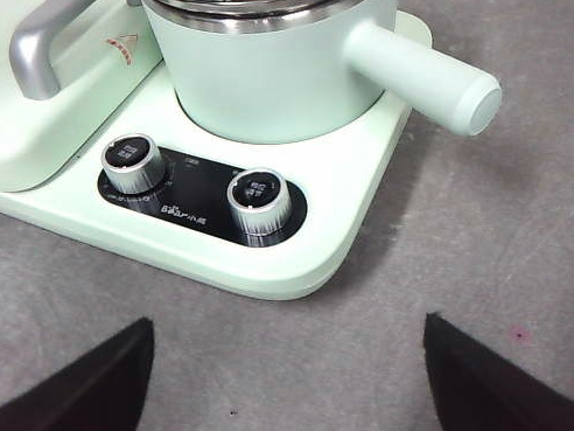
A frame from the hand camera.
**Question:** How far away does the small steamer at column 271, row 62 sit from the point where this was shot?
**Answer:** Around 28.1 centimeters.

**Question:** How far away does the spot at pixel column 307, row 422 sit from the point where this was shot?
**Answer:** Around 27.8 centimeters.

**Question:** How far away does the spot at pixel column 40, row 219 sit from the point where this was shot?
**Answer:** Around 33.1 centimeters.

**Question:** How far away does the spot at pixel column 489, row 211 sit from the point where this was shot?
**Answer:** Around 34.8 centimeters.

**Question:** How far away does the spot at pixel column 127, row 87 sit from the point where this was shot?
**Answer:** Around 36.9 centimeters.

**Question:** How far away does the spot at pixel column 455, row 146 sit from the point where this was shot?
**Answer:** Around 38.7 centimeters.

